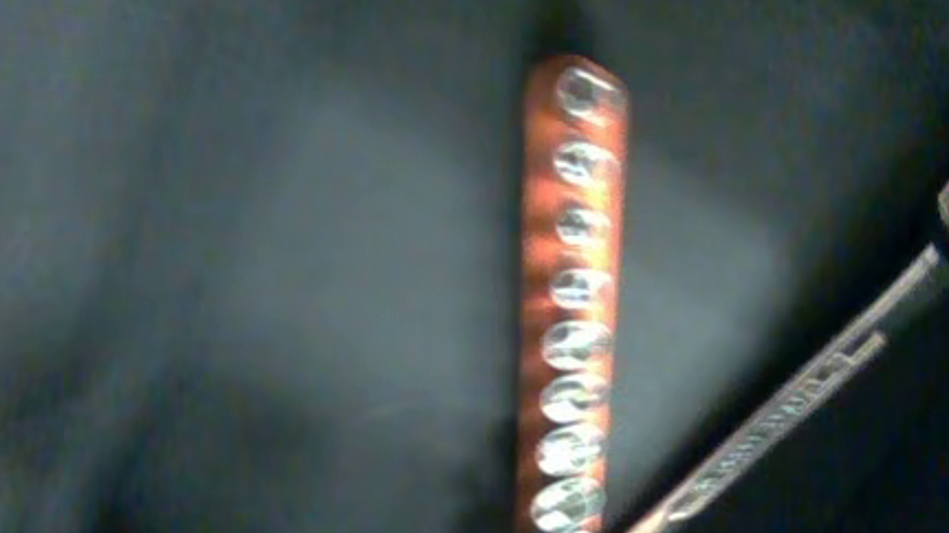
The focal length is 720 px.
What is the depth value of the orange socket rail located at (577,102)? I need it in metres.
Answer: 0.143
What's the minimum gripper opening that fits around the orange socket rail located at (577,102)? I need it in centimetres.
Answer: 2.1
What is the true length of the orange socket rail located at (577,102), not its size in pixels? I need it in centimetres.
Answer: 11.1
